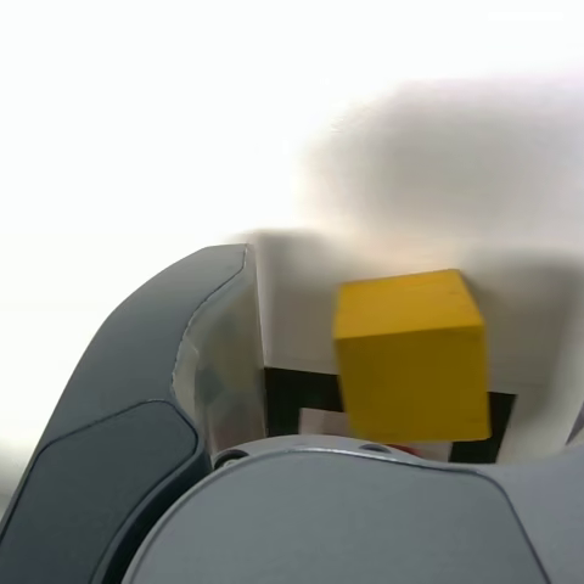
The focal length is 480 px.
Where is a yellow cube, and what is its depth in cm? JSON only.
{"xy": [410, 357], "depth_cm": 13.5}
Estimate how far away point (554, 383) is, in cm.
17.1
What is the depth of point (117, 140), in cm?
16.5
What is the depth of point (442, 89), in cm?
13.8
